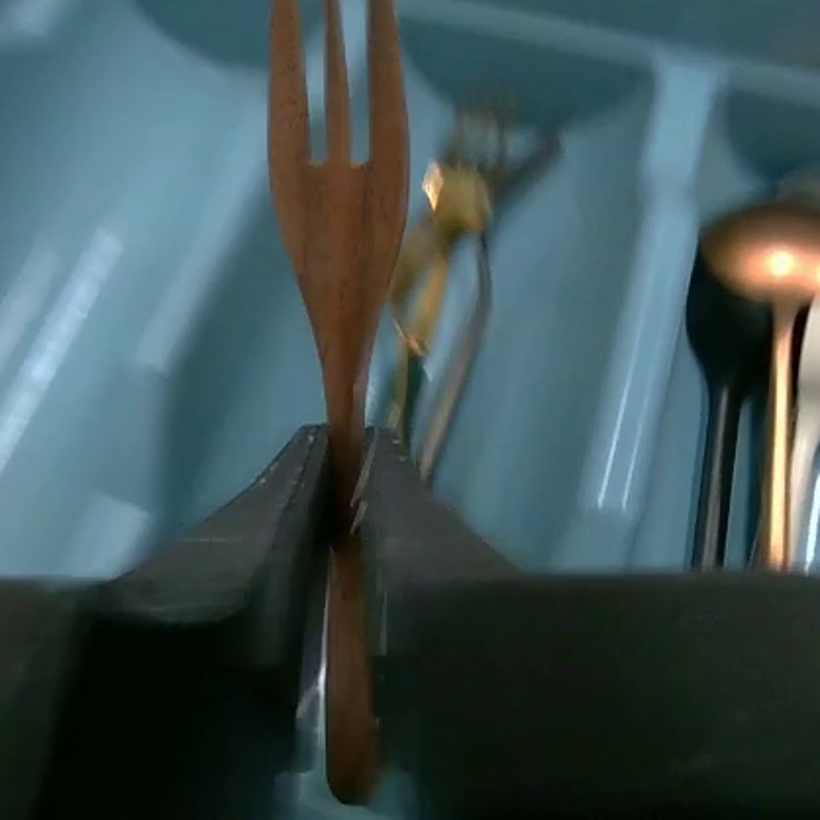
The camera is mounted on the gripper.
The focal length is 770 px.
How far should you strafe to line up with the copper spoon @ [775, 252]? Tell me briefly. -> Should be 133 millimeters right.
Distance the end effector must still advance to draw even with the brown utensil @ [340, 210]? Tell me briefly. -> 21 millimeters from the fingertips.
What's the horizontal offset of the tray @ [26, 348] from the tool tip in this view? Tell me briefly. -> Just about 114 millimeters left.
